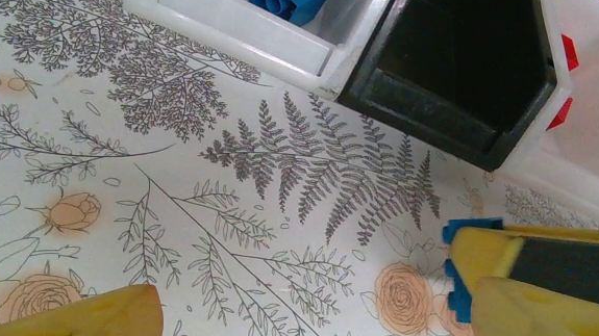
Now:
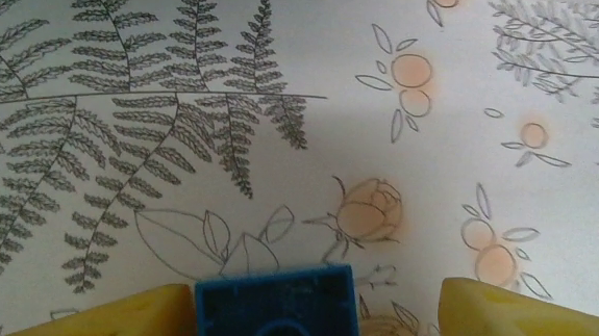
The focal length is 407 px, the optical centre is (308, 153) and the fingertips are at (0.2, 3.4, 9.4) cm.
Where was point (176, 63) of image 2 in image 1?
[397, 168]
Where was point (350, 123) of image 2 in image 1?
[454, 214]
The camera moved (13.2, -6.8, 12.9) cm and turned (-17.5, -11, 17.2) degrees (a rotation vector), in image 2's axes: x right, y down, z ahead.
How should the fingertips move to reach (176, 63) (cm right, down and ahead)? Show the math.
Match in image 1: (397, 168)
Lens distortion: small
Without the rotation = (397, 168) rotated by (17.5, 11, -17.2) degrees = (470, -4)
Shift in x = 470 - 176 = 294 px
Pixels from centre = 470 - 308 = 162 px
Depth = (focal length * move right - pixels from centre * move ahead) / shift = (407 * 13.2 - 162 * 12.9) / 294 = (5372.4 - 2089.8) / 294 = 3282.6 / 294 = 11.2 cm
Right of the camera = (x - centre x) * depth / focal length = (176 - 308) * 11.2 / 407 = -3.6 cm
Down from the camera = (y - centre y) * depth / focal length = (63 - 153) * 11.2 / 407 = -2.5 cm
From the fingertips = (right, down, depth) - fingertips = (-3.6, -2.5, 11.2) - (0.2, 3.4, 9.4) = (-3.8, -5.9, 1.8) cm
Between the fingers? no
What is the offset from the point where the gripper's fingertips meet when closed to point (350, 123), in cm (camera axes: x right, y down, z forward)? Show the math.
Match in image 1: (454, 214)
Lens distortion: small
Without the rotation = (454, 214) rotated by (17.5, 11, -17.2) degrees = (547, 26)
Shift in x = 547 - 350 = 197 px
Pixels from centre = 547 - 308 = 239 px
Depth = (focal length * move right - pixels from centre * move ahead) / shift = (407 * 13.2 - 239 * 12.9) / 197 = (5372.4 - 3083.1) / 197 = 2289.3 / 197 = 11.6 cm
Right of the camera = (x - centre x) * depth / focal length = (350 - 308) * 11.6 / 407 = 1.2 cm
Down from the camera = (y - centre y) * depth / focal length = (123 - 153) * 11.6 / 407 = -0.9 cm
From the fingertips = (right, down, depth) - fingertips = (1.2, -0.9, 11.6) - (0.2, 3.4, 9.4) = (1.0, -4.3, 2.2) cm
Between the fingers? no
